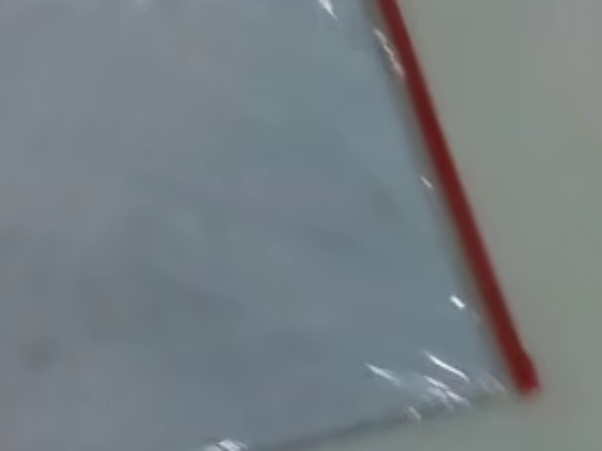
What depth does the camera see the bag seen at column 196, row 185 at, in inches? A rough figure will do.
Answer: Close to 26 inches.
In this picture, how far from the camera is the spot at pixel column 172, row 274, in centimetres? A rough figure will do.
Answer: Maybe 63 centimetres.
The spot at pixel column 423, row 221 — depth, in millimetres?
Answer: Maybe 641 millimetres.
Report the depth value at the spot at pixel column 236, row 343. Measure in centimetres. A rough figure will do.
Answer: 61 centimetres or so.
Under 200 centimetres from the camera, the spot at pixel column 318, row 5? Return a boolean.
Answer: True
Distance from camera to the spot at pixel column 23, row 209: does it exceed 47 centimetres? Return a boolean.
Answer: True
